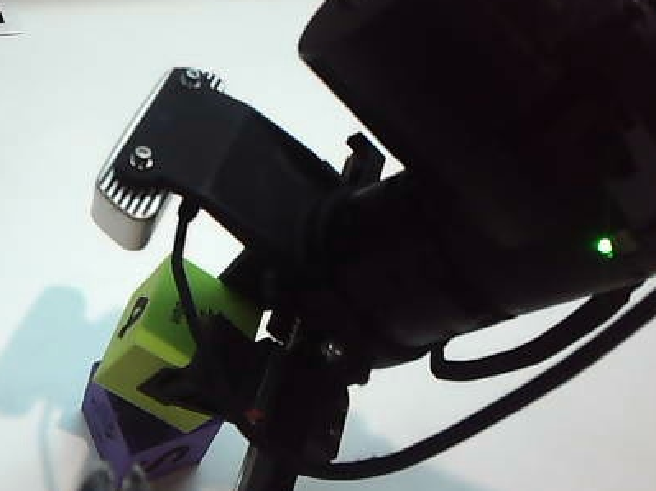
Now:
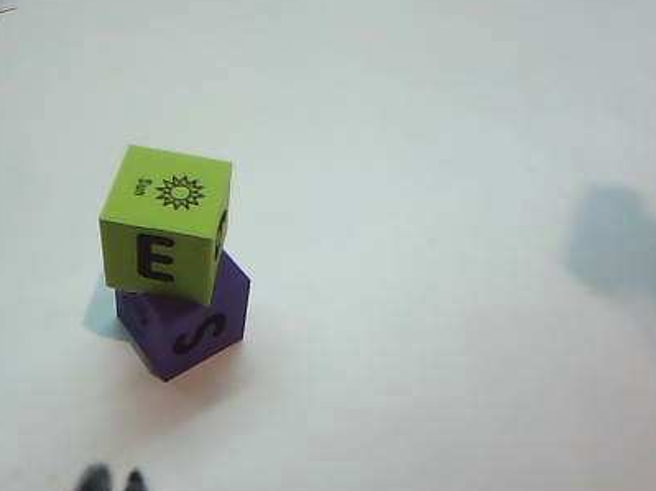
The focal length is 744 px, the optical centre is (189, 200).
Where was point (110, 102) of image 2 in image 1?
[104, 162]
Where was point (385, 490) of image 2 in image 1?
out of view
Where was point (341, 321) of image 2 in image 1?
hidden
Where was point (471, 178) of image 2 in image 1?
hidden
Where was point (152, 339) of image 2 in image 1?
[115, 452]
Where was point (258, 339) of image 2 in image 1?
[214, 457]
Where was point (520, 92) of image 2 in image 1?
hidden
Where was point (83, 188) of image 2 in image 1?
[64, 255]
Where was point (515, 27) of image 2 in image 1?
hidden
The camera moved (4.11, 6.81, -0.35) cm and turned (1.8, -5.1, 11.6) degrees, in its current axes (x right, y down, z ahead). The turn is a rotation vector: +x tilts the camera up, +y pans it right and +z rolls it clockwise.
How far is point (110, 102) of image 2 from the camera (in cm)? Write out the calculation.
Match in image 1: (104, 162)
Lens distortion: small
With the camera's turn undone = (104, 162) rotated by (-1.8, 5.1, -11.6) degrees = (167, 197)
Disparity in y = 197 - 102 = 95 px
Pixels from centre = 197 - 200 = -3 px
Depth = (focal length * move down - pixels from centre * move ahead) / disparity = (744 * 6.81 - (-3) * (-0.35)) / 95 = (5066.64 - 1.05) / 95 = 5065.59 / 95 = 53.3 cm
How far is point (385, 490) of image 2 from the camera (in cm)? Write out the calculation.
Match in image 1: out of view, so can't triangulate
Depth by eye ~ 34.6 cm
